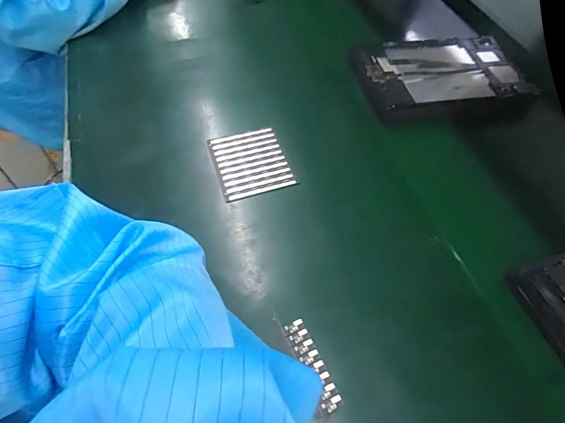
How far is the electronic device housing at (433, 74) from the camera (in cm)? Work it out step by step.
Edge pixels: (360, 85), (519, 71)
Real size ≈ 23.7 cm
Size in the image = √((519 - 360)² + (85 - 71)²) = 160 px
Focal length ≈ 360 px
Distance = focal length · real size / size in the image = 360 · 23.7 / 160 = 53.3 cm
